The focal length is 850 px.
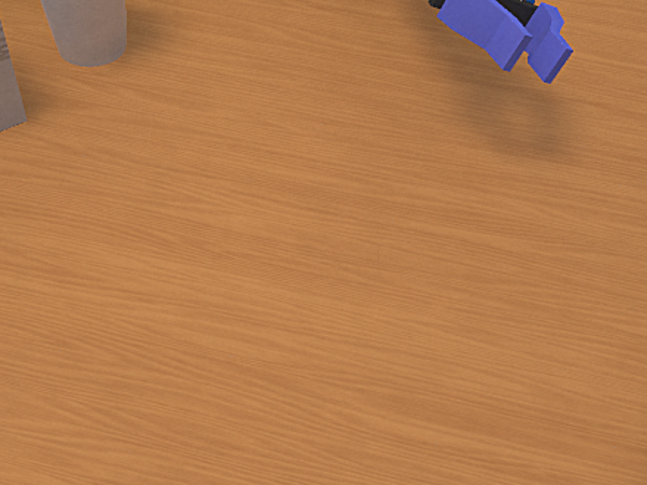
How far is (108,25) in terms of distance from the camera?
1.967 ft

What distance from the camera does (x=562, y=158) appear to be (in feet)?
1.90

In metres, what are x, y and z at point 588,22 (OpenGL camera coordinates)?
(0.214, 0.177, -0.696)

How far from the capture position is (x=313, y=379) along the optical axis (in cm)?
44.6

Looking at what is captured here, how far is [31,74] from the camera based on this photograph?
2.000 feet

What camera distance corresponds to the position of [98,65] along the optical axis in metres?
0.62

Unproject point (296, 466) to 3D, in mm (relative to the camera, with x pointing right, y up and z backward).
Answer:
(-13, -109, -410)

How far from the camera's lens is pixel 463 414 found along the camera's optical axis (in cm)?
43.6

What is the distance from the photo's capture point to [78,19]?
0.59 meters

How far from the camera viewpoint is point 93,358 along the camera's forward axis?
44.7 centimetres

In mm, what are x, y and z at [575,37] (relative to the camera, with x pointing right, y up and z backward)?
(199, 161, -681)

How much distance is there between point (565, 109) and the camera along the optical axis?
2.022ft
